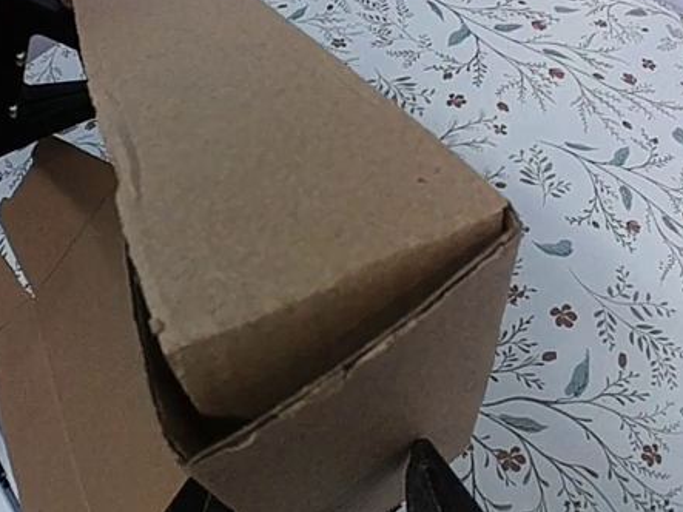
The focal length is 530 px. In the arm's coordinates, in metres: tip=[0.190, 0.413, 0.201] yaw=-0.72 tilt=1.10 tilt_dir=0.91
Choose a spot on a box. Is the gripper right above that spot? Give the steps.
Box: at (264, 309)
Where the gripper would land: (318, 464)
Error right in the image ≈ 0.000 m
Error up in the image ≈ 0.009 m
Image right, in the arm's axes = (cos(yaw), sin(yaw)) = (cos(-0.72), sin(-0.72)) = (0.752, -0.659)
Image up, in the arm's axes = (-sin(yaw), cos(yaw)) = (0.659, 0.752)
Move = error right × image right + error up × image up = 0.000 × (0.752, -0.659) + 0.009 × (0.659, 0.752) = (0.006, 0.007) m
New position = tip + move = (0.190, 0.413) + (0.006, 0.007) = (0.196, 0.420) m
Distance to move = √(0.006² + 0.007²) = 0.009 m
Lined up (within 0.02 m)? 0.009 < 0.02, so yes
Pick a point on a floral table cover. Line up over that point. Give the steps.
Floral table cover: at (637, 440)
Where the gripper would land: (318, 464)
Error right in the image ≈ 0.165 m
Error up in the image ≈ 0.020 m
Image right, in the arm's axes = (cos(yaw), sin(yaw)) = (cos(-0.72), sin(-0.72)) = (0.752, -0.659)
Image up, in the arm's axes = (-sin(yaw), cos(yaw)) = (0.659, 0.752)
Move = error right × image right + error up × image up = 0.165 × (0.752, -0.659) + 0.020 × (0.659, 0.752) = (0.137, -0.094) m
New position = tip + move = (0.190, 0.413) + (0.137, -0.094) = (0.327, 0.319) m
Distance to move = √(0.137² + (-0.094)²) = 0.166 m
Already lined up (within 0.02 m)? 0.166 ≥ 0.02, so no
